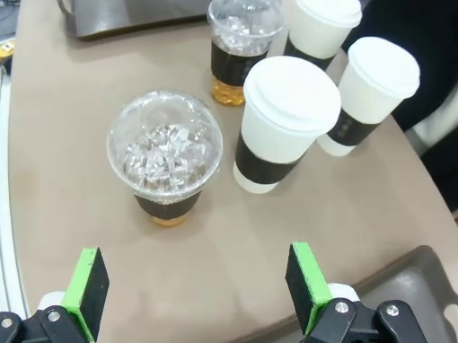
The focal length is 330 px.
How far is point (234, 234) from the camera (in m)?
0.370
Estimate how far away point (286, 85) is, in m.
0.272
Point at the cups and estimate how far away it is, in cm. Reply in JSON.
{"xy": [165, 154], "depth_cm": 21.8}
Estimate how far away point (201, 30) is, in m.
0.548
